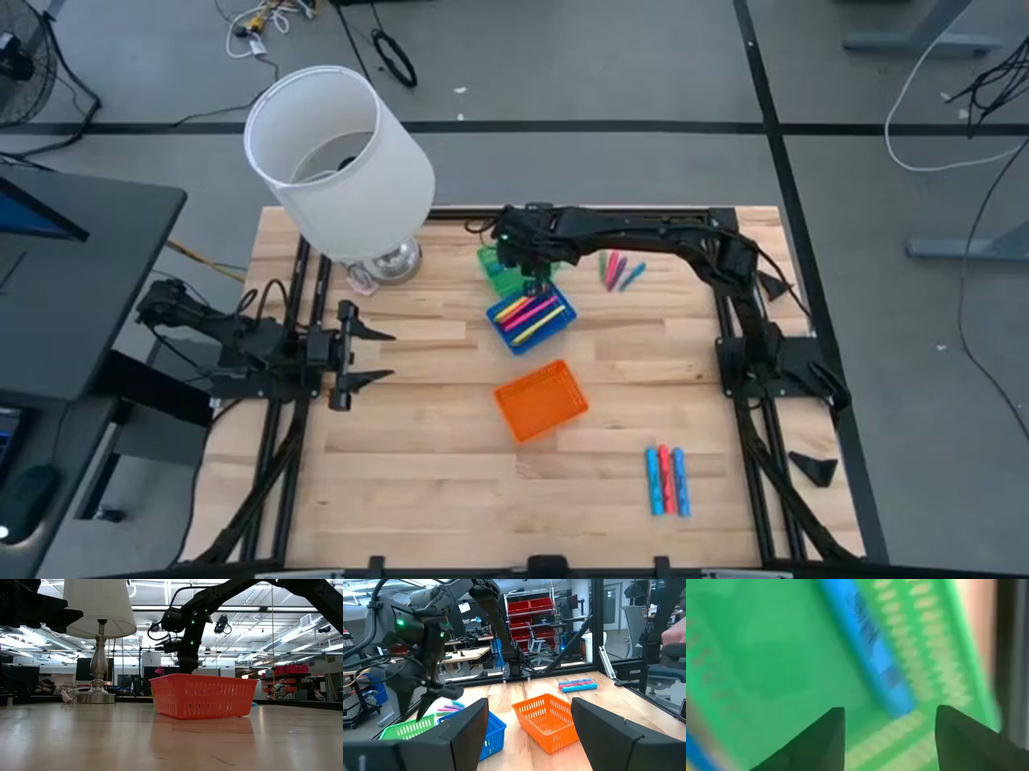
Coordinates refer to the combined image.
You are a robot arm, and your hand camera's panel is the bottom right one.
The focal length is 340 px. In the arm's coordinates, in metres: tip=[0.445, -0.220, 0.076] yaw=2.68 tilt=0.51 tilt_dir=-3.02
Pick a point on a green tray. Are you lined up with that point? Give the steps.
Green tray: at (720, 620)
Spot straight below the gripper: (819, 684)
Gap right in the image ≈ -0.049 m
Gap up in the image ≈ 0.034 m
Image right, in the arm's axes = (cos(yaw), sin(yaw)) = (cos(2.68), sin(2.68)) = (-0.895, 0.445)
Image up, in the arm's axes = (-sin(yaw), cos(yaw)) = (-0.445, -0.895)
Move = gap right × image right + gap up × image up = -0.049 × (-0.895, 0.445) + 0.034 × (-0.445, -0.895) = (0.029, -0.052) m
Target = tip + move = (0.445, -0.220) + (0.029, -0.052) = (0.474, -0.272) m
Distance to move = √(0.029² + (-0.052)²) = 0.060 m
Lined up (within 0.02 m)? 0.060 ≥ 0.02, so no
